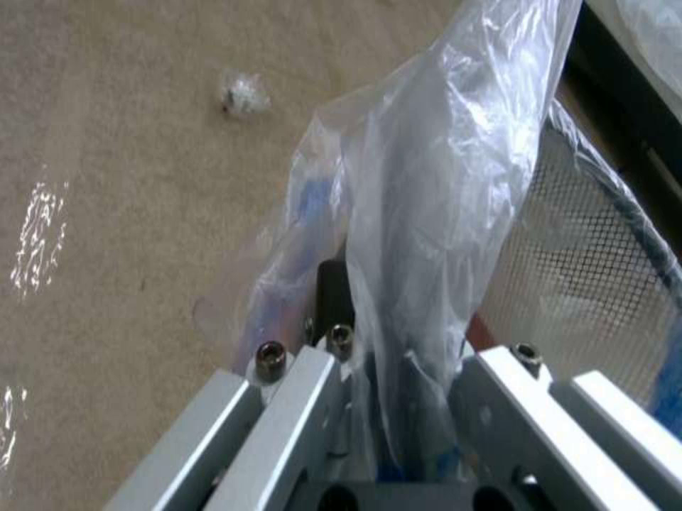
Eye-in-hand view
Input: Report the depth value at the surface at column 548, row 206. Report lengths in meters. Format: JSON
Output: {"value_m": 0.18}
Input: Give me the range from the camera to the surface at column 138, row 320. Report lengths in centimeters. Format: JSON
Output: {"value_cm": 45}
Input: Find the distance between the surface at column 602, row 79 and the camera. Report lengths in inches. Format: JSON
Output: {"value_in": 90}
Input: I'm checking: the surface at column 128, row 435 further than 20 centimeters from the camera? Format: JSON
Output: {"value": true}
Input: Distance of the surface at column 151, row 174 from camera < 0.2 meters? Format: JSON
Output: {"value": false}
